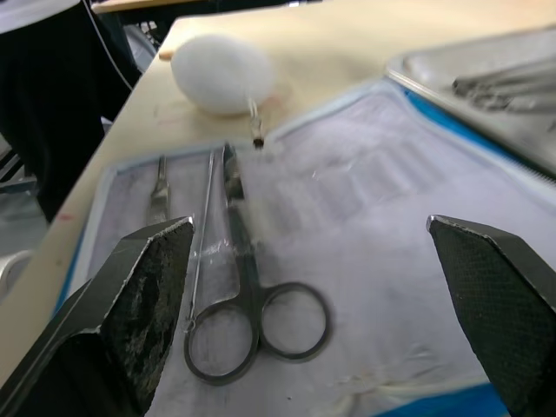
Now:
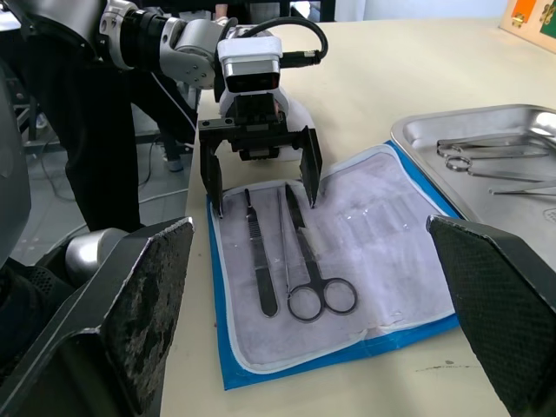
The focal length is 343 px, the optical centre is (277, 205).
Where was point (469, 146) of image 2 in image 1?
[501, 82]
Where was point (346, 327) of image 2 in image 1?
[304, 391]
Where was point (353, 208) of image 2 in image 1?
[329, 165]
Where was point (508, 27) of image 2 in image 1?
out of view
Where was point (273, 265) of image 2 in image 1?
hidden
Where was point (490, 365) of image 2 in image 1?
on the gripper
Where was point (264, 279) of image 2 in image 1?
hidden
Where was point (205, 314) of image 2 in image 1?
hidden
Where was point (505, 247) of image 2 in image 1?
on the gripper
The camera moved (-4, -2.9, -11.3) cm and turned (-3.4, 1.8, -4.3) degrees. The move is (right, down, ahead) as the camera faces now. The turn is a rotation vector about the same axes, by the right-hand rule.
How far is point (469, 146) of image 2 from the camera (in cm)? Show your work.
Same point in image 1: (501, 82)
Lens distortion: small
With the camera's turn undone = (501, 82) rotated by (3.4, -1.8, 4.3) degrees = (500, 78)
Parallax in y = 78 − 146 = -68 px
Pixels from centre = 78 − 205 = -127 px
Depth = (focal length × move down − pixels from centre × move ahead) / parallax = (343 × (-2.9) − (-127) × (-11.3)) / (-68) = (-994.7 − 1435.1) / (-68) = -2429.8 / (-68) = 35.7 cm
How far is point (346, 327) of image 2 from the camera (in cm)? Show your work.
Same point in image 1: (304, 391)
Lens distortion: small
With the camera's turn undone = (304, 391) rotated by (3.4, -1.8, 4.3) degrees = (280, 366)
Parallax in x = 280 − 346 = -66 px
Pixels from centre = 280 − 277 = 3 px
Depth = (focal length × move right − pixels from centre × move ahead) / parallax = (343 × (-4) − 3 × (-11.3)) / (-66) = (-1372 − (-33.9)) / (-66) = -1338.1 / (-66) = 20.3 cm
